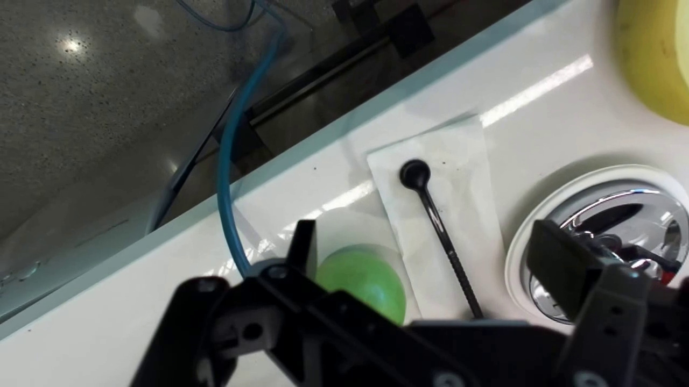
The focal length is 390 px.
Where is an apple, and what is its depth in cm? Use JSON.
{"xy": [371, 284], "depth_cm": 26.0}
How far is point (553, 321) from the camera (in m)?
0.347
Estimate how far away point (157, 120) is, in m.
1.101
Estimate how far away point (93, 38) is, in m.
1.000
